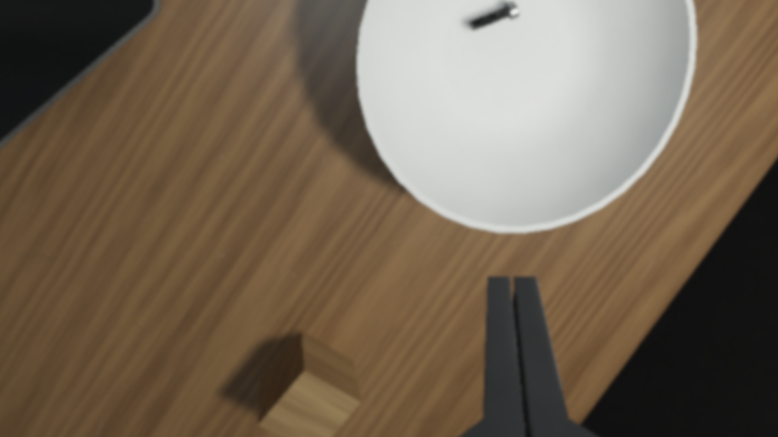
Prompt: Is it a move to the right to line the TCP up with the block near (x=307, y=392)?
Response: no

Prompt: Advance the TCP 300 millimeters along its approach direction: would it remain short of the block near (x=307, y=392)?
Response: no

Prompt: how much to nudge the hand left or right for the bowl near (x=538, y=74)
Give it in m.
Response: right 0.029 meters

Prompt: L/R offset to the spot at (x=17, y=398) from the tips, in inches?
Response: left 9.1 inches

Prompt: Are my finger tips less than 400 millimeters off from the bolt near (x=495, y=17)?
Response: yes

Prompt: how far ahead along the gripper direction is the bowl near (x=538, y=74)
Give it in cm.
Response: 20.5 centimeters

